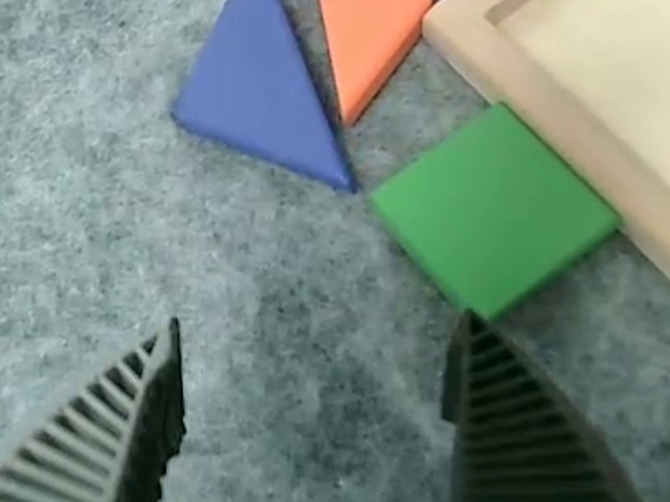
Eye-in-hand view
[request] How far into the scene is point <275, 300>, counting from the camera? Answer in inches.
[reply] 6.5 inches
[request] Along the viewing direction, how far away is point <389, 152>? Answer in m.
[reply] 0.173 metres
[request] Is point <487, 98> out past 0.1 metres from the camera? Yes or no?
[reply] yes
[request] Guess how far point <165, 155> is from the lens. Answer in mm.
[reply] 179 millimetres
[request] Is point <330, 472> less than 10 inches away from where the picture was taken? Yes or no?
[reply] yes
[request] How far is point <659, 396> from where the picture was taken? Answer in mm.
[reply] 153 millimetres
